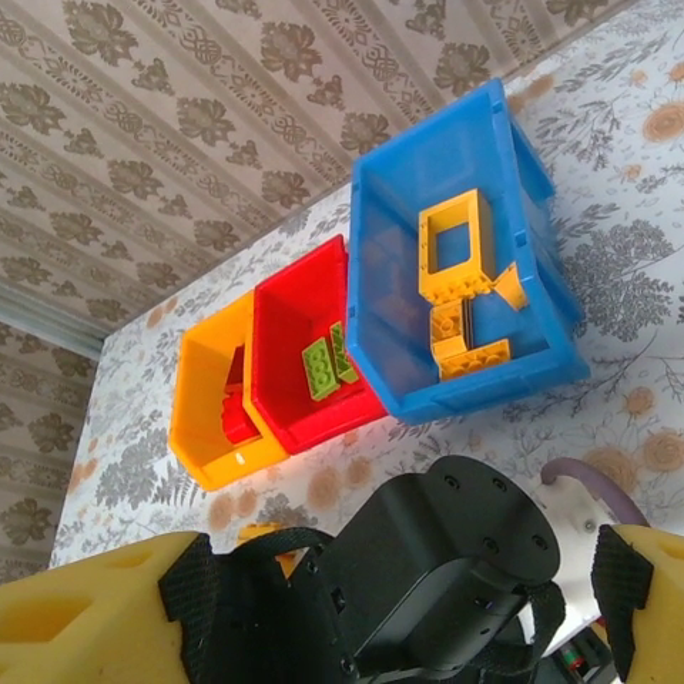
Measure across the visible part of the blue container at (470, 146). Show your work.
Actual span ~ 25.0 cm
Edges: (417, 124), (482, 407)
Apparent span = sqrt((482 - 417)**2 + (407 - 124)**2) = 290 px
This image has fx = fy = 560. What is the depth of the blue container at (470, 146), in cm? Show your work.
Depth = focal length * actual span / apparent span = 560 * 25.0 / 290 = 48.3 cm
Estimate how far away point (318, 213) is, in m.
0.73
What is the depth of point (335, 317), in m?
0.61
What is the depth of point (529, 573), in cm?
17.8
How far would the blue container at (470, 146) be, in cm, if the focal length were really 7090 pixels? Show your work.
Depth = focal length * actual span / apparent span = 7090 * 25.0 / 290 = 611.2 cm
